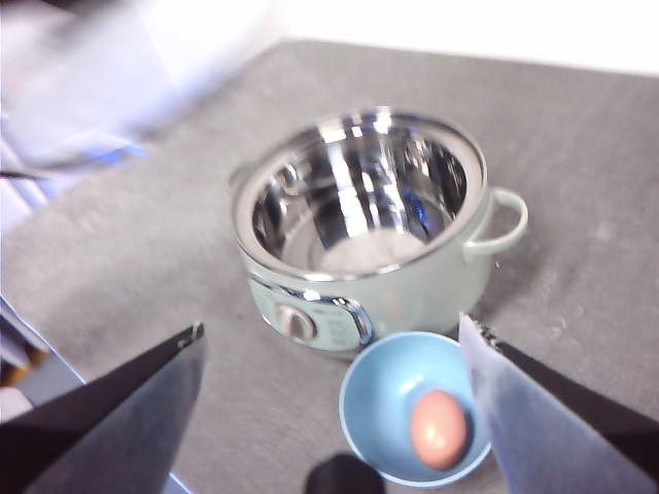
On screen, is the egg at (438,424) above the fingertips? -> no
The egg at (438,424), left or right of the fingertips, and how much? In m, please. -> right by 0.077
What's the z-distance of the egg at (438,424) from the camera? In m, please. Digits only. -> 0.355
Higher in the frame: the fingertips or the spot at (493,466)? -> the fingertips
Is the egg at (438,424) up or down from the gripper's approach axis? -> down
